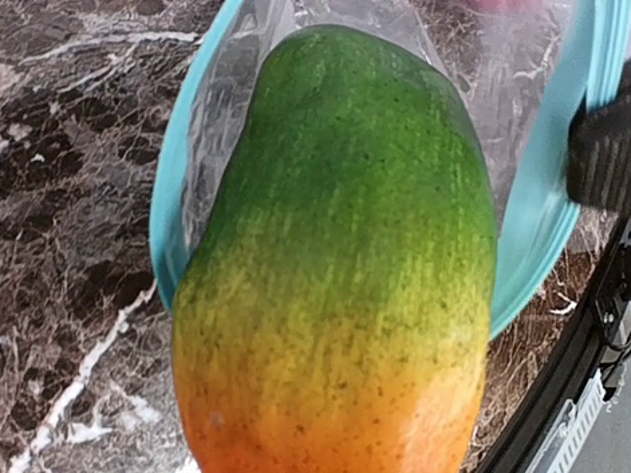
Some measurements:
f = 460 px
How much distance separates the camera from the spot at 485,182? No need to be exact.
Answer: around 8 cm
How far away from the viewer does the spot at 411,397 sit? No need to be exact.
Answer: around 6 cm
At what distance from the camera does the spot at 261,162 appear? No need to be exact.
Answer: around 8 cm
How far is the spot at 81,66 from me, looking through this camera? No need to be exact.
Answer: around 19 cm
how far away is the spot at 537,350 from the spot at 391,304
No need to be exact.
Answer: around 35 cm
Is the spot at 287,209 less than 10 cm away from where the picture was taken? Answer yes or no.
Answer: yes
